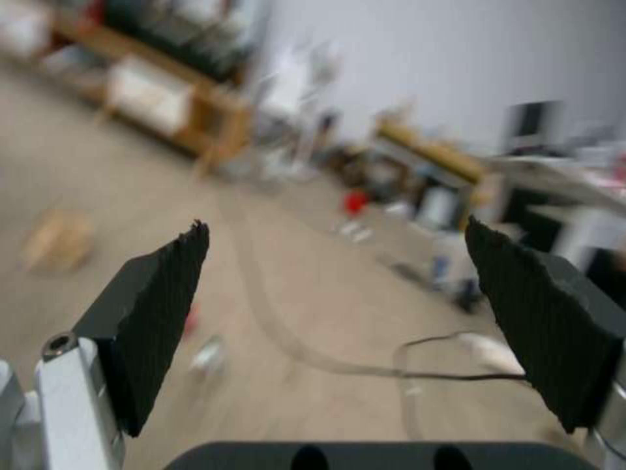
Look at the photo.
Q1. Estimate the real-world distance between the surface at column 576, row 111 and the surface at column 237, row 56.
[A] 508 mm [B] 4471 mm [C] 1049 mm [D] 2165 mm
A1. B

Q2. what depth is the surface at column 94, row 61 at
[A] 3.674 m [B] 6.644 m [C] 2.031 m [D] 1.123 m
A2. C

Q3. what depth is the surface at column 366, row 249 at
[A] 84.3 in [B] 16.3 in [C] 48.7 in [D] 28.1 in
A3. A

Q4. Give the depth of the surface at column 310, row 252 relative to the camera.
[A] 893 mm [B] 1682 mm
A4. B

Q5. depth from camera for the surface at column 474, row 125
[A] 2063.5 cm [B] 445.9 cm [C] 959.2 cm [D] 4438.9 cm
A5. B

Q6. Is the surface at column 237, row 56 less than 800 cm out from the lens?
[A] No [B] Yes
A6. B

